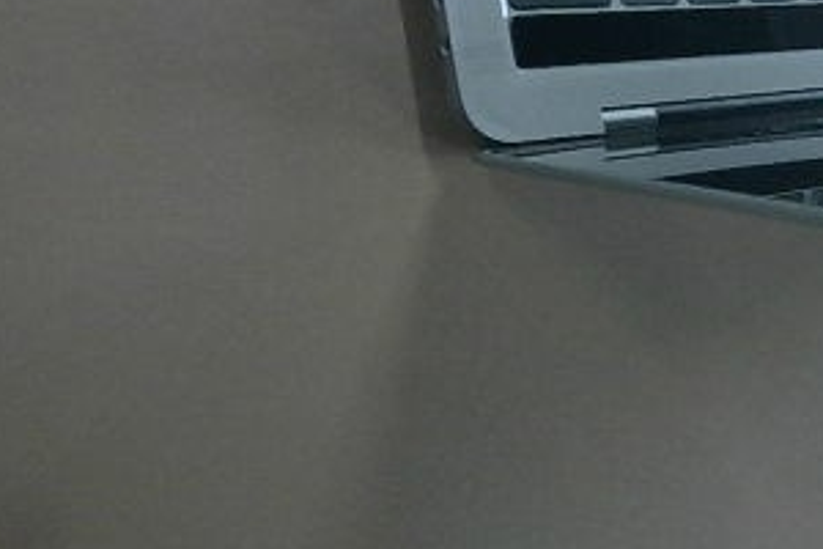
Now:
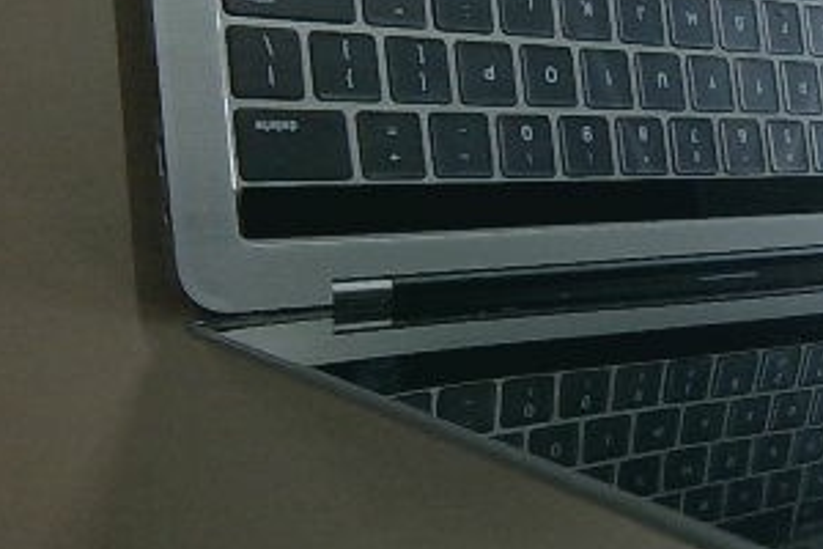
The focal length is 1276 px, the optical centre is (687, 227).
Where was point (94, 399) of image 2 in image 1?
[393, 232]
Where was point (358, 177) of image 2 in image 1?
[617, 3]
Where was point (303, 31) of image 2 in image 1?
out of view
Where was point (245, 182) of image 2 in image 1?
[515, 11]
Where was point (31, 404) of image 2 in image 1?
[337, 238]
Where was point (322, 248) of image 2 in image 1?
[590, 77]
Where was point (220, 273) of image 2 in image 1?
[501, 102]
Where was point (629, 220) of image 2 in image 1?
out of view
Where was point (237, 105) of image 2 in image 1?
out of view
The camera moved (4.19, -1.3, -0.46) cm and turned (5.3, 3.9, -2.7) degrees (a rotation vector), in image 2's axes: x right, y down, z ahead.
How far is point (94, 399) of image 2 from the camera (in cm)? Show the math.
Match in image 1: (393, 232)
Lens distortion: small
Without the rotation = (393, 232) rotated by (-5.3, -3.9, 2.7) degrees = (296, 335)
Parallax in x = 296 - 94 = 202 px
Pixels from centre = 296 - 687 = -391 px
Depth = (focal length · move right - pixels from centre · move ahead) / parallax = (1276 · 4.19 - (-391) · (-0.46)) / 202 = (5346.44 - 179.86) / 202 = 5166.58 / 202 = 25.6 cm
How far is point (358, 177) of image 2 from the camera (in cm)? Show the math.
Match in image 1: (617, 3)
Lens distortion: small
Without the rotation = (617, 3) rotated by (-5.3, -3.9, 2.7) degrees = (539, 117)
Parallax in x = 539 - 358 = 181 px
Pixels from centre = 539 - 687 = -148 px
Depth = (focal length · move right - pixels from centre · move ahead) / parallax = (1276 · 4.19 - (-148) · (-0.46)) / 181 = (5346.44 - 68.08) / 181 = 5278.36 / 181 = 29.2 cm
